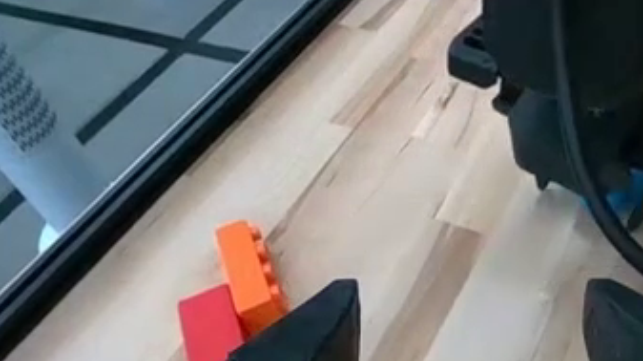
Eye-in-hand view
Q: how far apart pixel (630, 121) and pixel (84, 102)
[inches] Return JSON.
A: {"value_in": 86.0}
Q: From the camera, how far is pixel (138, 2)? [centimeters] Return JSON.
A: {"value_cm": 264.5}
